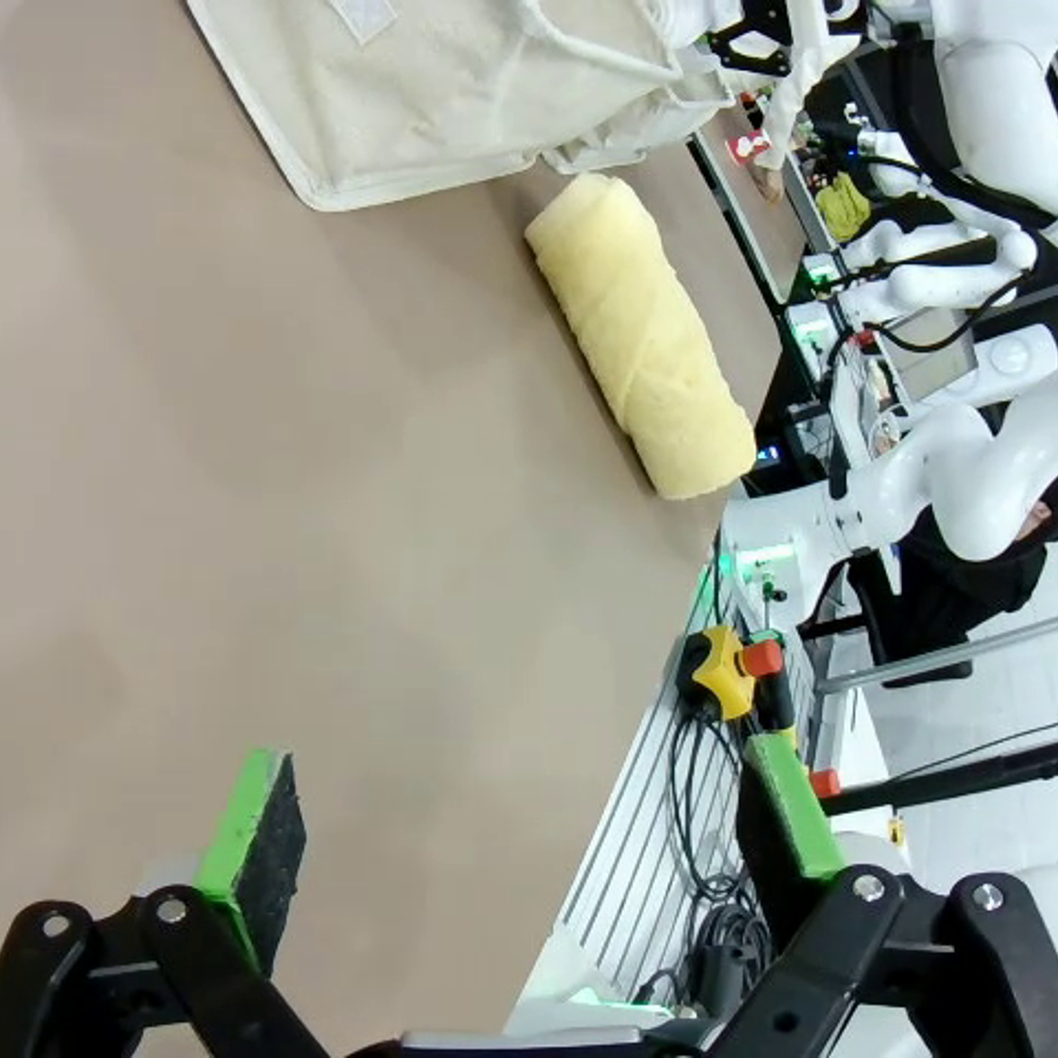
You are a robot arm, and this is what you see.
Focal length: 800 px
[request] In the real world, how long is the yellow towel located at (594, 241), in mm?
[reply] 218
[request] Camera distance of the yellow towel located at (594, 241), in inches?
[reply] 18.5
